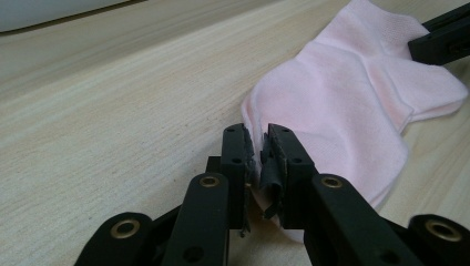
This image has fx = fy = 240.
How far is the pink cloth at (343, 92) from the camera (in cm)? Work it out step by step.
True size ≈ 7.7 cm
Edges: (298, 55), (406, 145)
Size in pixels = √((406 − 298)² + (145 − 55)²) = 141 px
Distance from the camera = focal length × true size ÷ size in pixels = 240 × 7.7 ÷ 141 = 13.1 cm
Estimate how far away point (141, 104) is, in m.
0.123
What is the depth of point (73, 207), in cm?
9.4
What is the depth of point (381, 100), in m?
0.140
